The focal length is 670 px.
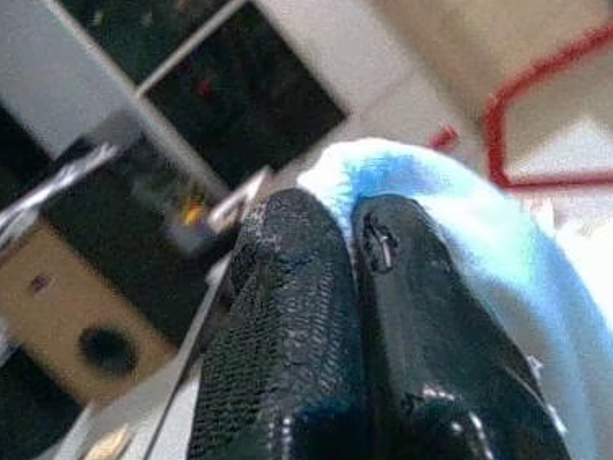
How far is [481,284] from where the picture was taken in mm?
95

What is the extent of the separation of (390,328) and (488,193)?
5.0 cm

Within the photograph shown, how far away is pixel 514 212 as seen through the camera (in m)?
0.106

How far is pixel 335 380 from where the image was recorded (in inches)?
2.43

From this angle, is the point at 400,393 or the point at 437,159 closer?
the point at 400,393

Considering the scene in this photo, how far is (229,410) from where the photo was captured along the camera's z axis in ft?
0.203

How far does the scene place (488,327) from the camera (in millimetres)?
66

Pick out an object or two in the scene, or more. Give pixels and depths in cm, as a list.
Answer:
- white cloth (529, 268): 9.9 cm

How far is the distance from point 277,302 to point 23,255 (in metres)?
1.088

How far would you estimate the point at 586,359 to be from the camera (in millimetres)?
103

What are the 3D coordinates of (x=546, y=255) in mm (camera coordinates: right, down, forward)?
(37, 4, 103)

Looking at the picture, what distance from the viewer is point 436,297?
0.220ft

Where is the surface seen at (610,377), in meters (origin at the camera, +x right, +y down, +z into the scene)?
(0.047, 0.023, 0.104)

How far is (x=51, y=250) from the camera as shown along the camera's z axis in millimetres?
1045

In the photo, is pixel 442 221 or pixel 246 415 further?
pixel 442 221

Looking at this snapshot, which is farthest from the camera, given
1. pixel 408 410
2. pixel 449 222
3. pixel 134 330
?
pixel 134 330
